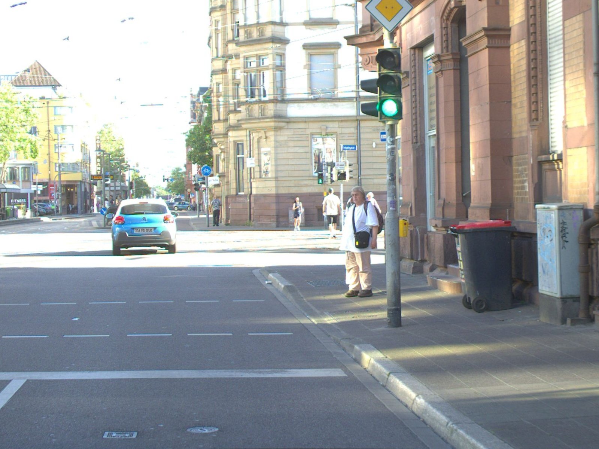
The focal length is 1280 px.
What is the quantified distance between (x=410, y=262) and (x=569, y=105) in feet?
33.0

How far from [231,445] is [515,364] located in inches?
146

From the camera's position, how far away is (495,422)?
334 inches

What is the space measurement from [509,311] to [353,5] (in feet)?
166

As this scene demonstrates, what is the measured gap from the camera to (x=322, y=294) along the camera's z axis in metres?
19.7

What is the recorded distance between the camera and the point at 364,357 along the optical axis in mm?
12413

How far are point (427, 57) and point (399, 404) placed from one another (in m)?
13.0

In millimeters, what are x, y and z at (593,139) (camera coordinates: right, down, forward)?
(3188, -921, 13896)

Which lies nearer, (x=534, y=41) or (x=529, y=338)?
(x=529, y=338)

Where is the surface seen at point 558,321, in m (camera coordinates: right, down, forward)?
(2.80, 1.05, 13.91)

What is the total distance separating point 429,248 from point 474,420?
13557 mm

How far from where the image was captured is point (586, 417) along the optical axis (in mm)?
8585

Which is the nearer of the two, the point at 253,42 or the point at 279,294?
the point at 279,294

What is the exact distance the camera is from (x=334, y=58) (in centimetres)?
6498

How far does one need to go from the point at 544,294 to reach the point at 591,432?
7858 mm

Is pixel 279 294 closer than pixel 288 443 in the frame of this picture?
No

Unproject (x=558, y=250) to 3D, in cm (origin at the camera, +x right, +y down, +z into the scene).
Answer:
(280, 28, 1387)

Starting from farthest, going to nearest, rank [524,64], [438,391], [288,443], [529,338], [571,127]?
[524,64]
[571,127]
[529,338]
[438,391]
[288,443]

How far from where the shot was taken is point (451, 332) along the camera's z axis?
1407cm

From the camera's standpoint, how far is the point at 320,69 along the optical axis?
213 ft

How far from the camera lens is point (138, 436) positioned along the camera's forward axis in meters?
8.52

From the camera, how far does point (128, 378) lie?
11.2 meters

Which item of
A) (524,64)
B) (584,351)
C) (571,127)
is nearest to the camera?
(584,351)
